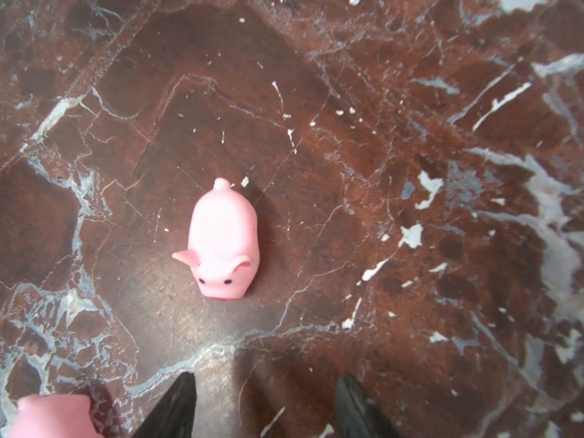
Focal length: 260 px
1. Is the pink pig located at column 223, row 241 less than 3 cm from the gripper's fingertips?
No
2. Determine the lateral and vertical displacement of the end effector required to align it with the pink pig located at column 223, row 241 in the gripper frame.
1.5 cm left and 3.6 cm up
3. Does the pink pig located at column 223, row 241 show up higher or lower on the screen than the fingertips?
Higher
